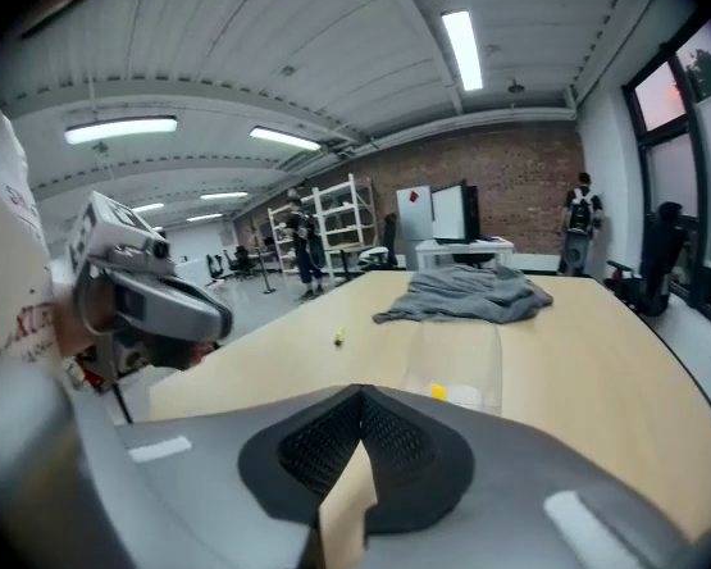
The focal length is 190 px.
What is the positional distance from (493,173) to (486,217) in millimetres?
781

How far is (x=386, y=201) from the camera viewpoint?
3.958 metres

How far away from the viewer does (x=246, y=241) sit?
6.009 m

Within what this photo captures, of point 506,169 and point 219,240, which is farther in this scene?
point 219,240

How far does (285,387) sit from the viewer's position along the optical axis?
31.5cm

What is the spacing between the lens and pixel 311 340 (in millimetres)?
464

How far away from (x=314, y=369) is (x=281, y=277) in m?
5.632

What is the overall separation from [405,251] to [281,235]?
3.853 metres

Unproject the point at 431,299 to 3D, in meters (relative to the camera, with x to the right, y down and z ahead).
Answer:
(0.217, 0.042, 0.528)

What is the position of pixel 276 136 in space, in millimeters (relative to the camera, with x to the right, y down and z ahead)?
(-1178, -2162, 2341)

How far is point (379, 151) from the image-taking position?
11.944 ft

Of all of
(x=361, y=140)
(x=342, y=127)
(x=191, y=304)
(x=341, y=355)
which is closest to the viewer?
(x=191, y=304)

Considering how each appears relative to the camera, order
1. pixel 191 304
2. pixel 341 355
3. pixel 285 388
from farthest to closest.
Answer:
pixel 341 355
pixel 285 388
pixel 191 304

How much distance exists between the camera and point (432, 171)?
126.27 inches

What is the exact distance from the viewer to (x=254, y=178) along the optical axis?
4797 mm

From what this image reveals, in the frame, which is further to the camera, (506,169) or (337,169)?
(337,169)

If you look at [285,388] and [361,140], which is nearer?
[285,388]

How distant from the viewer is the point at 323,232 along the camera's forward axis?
14.230 ft

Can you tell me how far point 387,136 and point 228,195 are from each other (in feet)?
14.291

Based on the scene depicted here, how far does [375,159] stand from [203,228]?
566.5 centimetres

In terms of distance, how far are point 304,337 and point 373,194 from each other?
166.02 inches

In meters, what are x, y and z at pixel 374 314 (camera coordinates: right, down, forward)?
(0.055, 0.087, 0.548)

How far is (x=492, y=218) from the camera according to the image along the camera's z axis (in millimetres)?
2863
